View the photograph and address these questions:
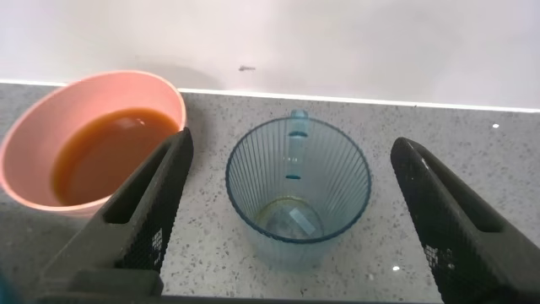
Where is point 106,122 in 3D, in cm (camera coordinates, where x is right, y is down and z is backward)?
(-16.8, -3.4, -28.3)

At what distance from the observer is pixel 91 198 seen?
0.829ft

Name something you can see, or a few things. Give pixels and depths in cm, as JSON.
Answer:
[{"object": "reddish-brown liquid", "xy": [107, 158], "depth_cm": 27.8}, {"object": "bowl", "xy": [171, 95], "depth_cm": 25.9}, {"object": "cup", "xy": [297, 196], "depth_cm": 25.6}]

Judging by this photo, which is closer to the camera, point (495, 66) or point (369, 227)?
point (369, 227)

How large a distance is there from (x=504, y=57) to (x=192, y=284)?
0.374 meters

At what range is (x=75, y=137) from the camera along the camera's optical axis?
0.269 meters

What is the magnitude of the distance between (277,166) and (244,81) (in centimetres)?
16.2

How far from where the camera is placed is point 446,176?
0.298ft

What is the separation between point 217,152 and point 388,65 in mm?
211

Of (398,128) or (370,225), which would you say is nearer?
(370,225)

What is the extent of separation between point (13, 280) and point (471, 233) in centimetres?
32.0

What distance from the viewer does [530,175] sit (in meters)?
0.280

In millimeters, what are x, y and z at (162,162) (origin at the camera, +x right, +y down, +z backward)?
(-37, 3, -97)

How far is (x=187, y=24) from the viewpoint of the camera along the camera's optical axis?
283 millimetres

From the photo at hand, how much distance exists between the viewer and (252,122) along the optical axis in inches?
12.73

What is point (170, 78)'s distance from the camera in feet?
1.123

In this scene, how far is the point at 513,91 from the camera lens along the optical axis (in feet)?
1.024
